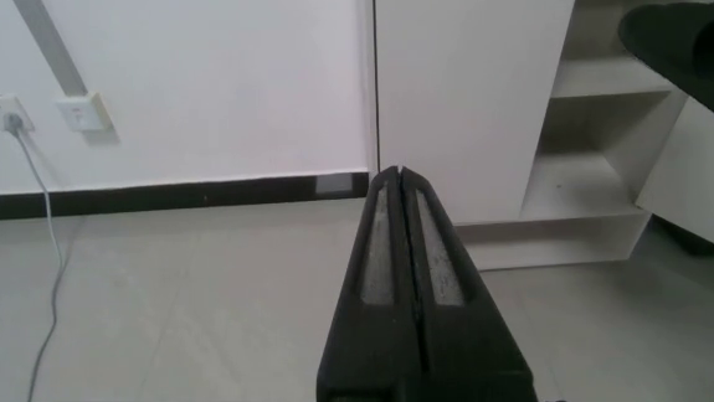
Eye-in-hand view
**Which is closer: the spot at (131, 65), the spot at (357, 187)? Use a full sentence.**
Between the spot at (131, 65) and the spot at (357, 187), the lens is nearest to the spot at (131, 65).

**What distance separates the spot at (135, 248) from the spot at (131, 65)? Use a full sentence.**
The Euclidean distance from the spot at (135, 248) to the spot at (131, 65) measures 31.3 cm.

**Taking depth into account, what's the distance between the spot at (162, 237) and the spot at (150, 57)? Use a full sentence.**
The distance from the spot at (162, 237) to the spot at (150, 57) is 31.1 cm.

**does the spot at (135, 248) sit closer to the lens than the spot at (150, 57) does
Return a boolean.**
false

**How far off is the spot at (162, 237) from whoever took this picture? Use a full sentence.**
From the lens, the spot at (162, 237) is about 73.3 cm away.

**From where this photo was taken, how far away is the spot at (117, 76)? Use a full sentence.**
Relative to the camera, the spot at (117, 76) sits at a depth of 63.4 cm.

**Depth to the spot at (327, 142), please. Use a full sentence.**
The spot at (327, 142) has a depth from the camera of 71.9 cm.

